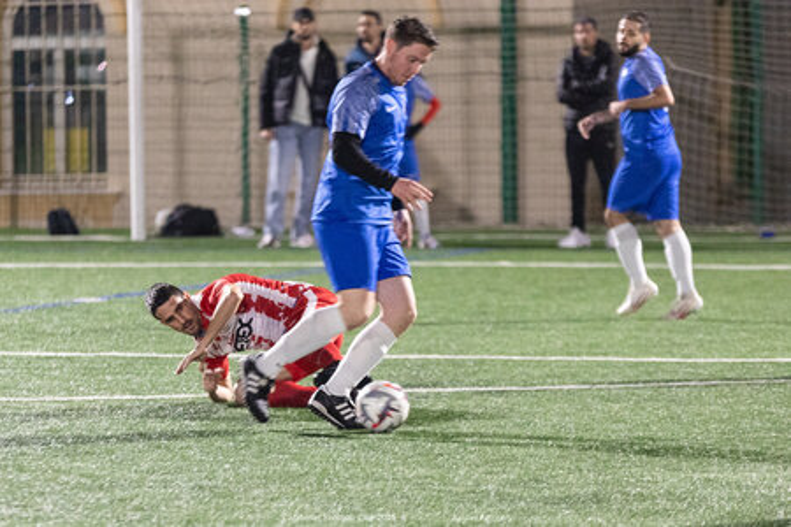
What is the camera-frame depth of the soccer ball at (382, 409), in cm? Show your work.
Edge pixels: (355, 406), (410, 406)
Actual span across the line of sight ≈ 19.2 cm
Apparent span = 410 − 355 = 55 px
Focal length ≈ 3130 px
Distance = focal length × actual span ÷ apparent span = 3130 × 19.2 ÷ 55 = 1092.7 cm
